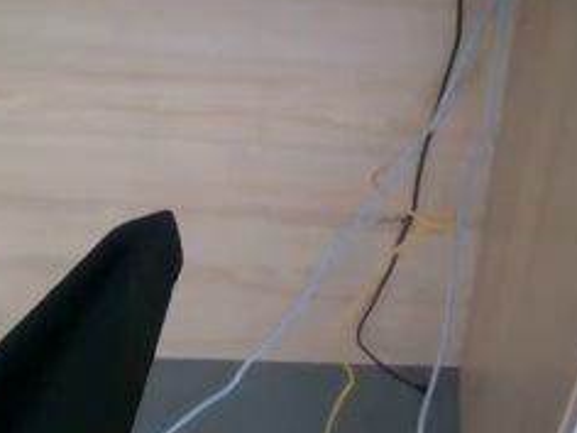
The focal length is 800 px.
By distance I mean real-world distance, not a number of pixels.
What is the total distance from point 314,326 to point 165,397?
0.254 meters

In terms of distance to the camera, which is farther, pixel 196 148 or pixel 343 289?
pixel 343 289

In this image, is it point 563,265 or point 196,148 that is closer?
point 563,265

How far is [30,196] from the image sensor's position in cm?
112.9

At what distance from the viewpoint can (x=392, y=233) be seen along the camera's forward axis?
1083 mm

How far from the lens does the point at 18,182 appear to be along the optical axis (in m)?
1.115

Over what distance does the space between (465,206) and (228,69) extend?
33.3 cm

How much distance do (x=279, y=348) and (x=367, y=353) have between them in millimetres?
136

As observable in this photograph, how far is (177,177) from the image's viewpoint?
107.4 cm

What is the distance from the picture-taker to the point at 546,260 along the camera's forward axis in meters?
0.614

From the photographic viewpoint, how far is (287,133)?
3.290 feet

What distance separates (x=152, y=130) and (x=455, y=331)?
51.0 centimetres

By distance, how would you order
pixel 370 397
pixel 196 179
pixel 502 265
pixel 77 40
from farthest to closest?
pixel 370 397 → pixel 196 179 → pixel 77 40 → pixel 502 265

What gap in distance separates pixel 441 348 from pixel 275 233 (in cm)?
32.2

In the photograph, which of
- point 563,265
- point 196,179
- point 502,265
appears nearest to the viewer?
point 563,265

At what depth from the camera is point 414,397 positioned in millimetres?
1212

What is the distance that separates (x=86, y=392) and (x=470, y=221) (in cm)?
97.5

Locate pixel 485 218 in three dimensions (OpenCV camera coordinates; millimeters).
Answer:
(245, 6, 989)

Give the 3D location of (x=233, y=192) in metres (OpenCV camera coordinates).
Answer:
(-0.062, -0.026, 1.077)

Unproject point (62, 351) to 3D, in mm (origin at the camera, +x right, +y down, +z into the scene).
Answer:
(-25, 16, 101)

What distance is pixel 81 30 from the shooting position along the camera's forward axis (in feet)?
3.115

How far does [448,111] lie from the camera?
93.5 cm
